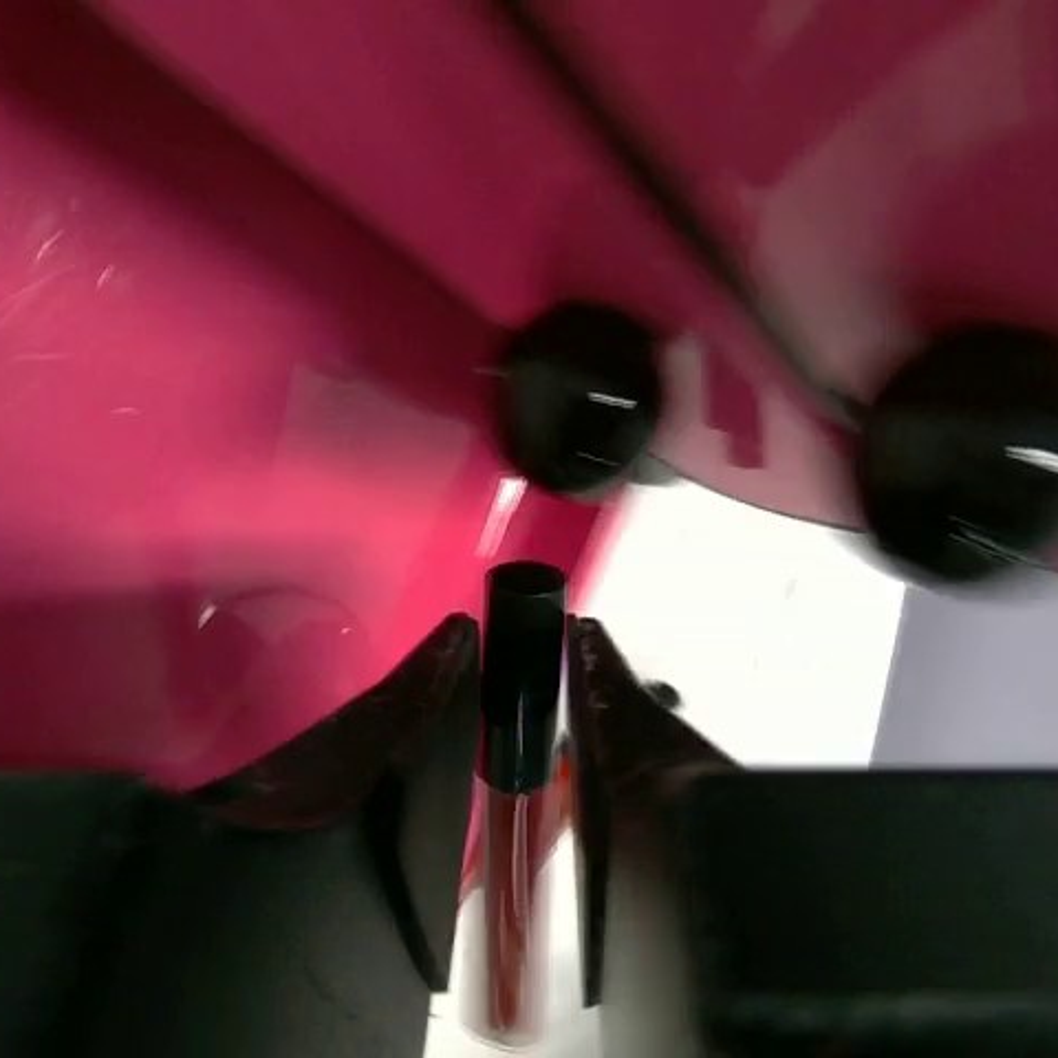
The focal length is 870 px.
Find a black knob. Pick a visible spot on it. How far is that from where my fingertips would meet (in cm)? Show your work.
Where the fingertips would meet: at (520, 635), depth ≈ 14.9 cm
Black knob: at (977, 441), depth ≈ 8.7 cm
Ahead = object depth - fingertip depth = 8.7 - 14.9 = -6.2 cm
Right of the fingertips ≈ 4.8 cm
Down from the fingertips ≈ -2.6 cm
Straight-line distance = sqrt(ahead^2 + right^2 + down^2) = sqrt((-6.2)^2 + 4.8^2 + (-2.6)^2) = 8.3 cm
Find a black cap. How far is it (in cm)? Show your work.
Position in the image: (521, 660)
Edge pixels: (513, 792), (528, 564)
Span in pixels = sqrt((528 - 513)^2 + (792 - 564)^2) = 228 px
Actual span ≈ 3.6 cm
Distance = focal length * actual span / span in pixels = 870 * 3.6 / 228 = 13.7 cm
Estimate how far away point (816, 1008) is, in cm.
2.9
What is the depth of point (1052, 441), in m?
0.08
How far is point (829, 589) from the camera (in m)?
0.43
